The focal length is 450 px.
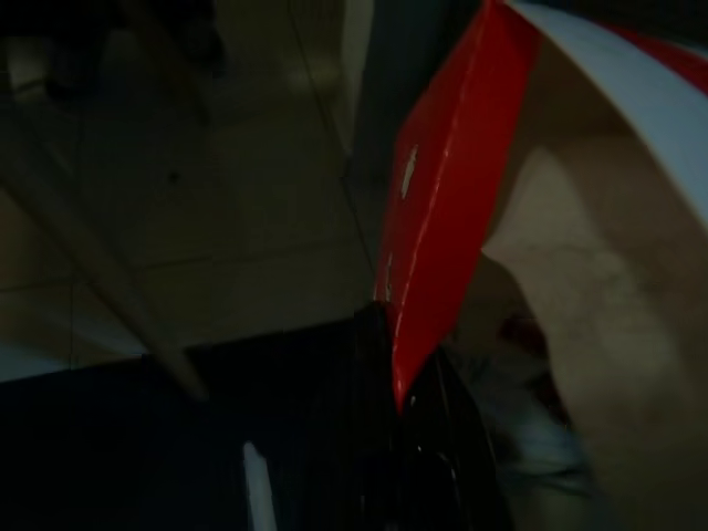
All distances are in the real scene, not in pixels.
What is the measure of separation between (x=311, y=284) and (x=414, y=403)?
2.620 feet

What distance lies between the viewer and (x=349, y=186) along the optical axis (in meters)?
0.984

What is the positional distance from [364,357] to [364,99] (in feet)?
2.636

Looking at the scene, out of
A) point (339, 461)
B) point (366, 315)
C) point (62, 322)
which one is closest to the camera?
point (339, 461)

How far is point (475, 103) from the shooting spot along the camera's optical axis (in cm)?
7.2

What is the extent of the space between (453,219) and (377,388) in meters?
0.030

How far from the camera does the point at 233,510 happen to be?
0.675 metres

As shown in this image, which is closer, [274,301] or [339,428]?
[339,428]

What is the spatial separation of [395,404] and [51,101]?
119.0cm

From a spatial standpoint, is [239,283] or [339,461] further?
[239,283]

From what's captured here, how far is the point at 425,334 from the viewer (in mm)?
77

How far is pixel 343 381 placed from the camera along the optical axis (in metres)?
0.074

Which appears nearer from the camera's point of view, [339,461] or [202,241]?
[339,461]

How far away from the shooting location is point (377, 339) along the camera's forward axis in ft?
0.255

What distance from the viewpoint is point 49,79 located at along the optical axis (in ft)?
3.075

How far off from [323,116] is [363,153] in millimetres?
221

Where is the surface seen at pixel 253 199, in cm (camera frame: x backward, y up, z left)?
(-93.2, 13.1, 21.2)

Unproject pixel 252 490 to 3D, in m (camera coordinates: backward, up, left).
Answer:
(-0.691, -0.349, 0.160)

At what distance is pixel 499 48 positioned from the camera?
0.071 metres

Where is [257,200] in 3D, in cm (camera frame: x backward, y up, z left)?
(-93.2, 12.9, 20.5)

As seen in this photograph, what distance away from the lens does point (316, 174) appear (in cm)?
98.7

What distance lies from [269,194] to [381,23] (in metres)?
0.398

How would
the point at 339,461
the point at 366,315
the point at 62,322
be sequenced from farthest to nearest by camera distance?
1. the point at 62,322
2. the point at 366,315
3. the point at 339,461
